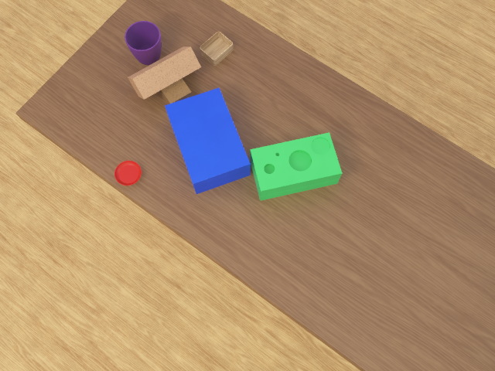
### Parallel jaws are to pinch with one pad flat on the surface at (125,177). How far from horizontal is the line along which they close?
90°

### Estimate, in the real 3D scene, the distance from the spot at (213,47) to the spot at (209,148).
12 inches

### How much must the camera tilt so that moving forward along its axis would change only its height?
19°

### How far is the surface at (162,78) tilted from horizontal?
39°

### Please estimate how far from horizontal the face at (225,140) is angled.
0°

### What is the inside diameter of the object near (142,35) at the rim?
3 inches

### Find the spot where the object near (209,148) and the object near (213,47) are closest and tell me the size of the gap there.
4 inches

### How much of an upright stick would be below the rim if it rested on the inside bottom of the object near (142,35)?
3 inches

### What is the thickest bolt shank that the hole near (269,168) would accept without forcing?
1 inch

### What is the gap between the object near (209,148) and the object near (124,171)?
4 inches

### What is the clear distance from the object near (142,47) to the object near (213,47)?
3 inches

